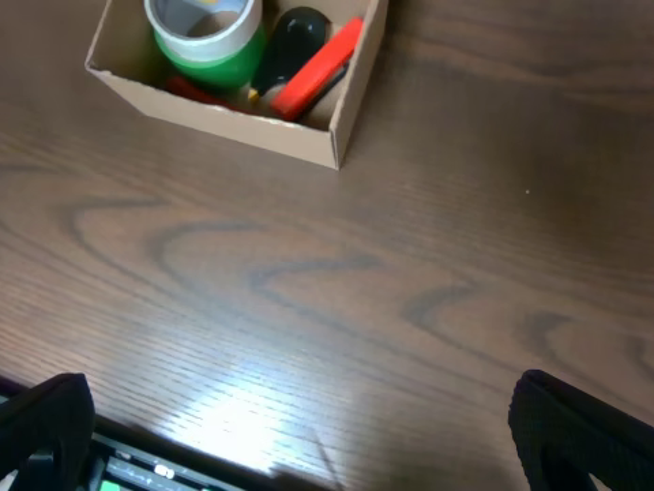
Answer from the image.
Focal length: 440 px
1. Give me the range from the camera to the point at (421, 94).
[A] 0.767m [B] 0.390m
B
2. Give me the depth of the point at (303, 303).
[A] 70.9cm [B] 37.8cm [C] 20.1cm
B
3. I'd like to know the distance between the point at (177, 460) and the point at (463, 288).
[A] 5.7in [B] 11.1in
B
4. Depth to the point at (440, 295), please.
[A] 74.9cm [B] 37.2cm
B
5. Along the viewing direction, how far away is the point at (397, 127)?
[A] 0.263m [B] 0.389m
B
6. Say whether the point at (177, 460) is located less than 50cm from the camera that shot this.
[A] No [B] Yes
B
